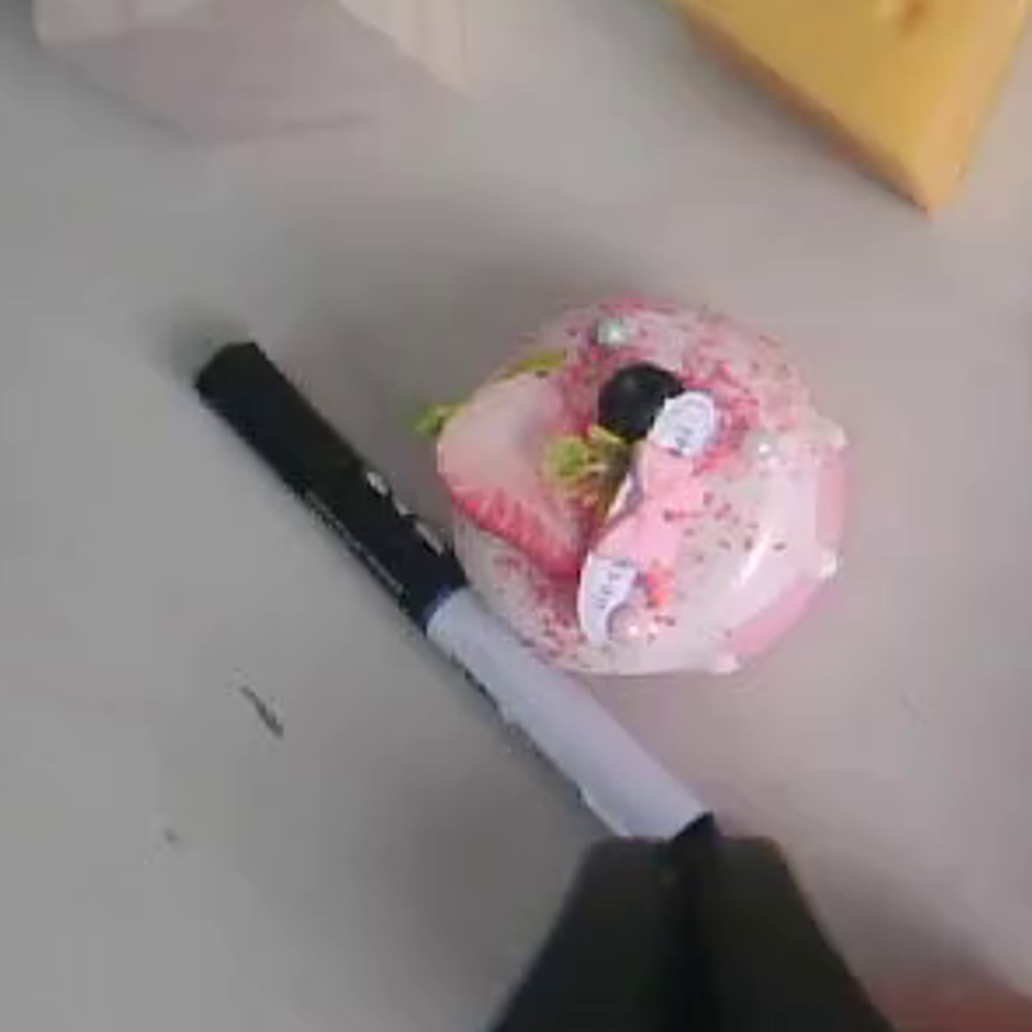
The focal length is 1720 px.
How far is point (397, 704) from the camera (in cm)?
36.4
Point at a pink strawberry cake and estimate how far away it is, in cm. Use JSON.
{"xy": [648, 470], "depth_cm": 28.7}
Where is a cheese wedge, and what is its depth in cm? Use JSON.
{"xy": [879, 22], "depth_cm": 31.1}
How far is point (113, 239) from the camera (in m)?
0.408
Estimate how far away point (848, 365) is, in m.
0.336
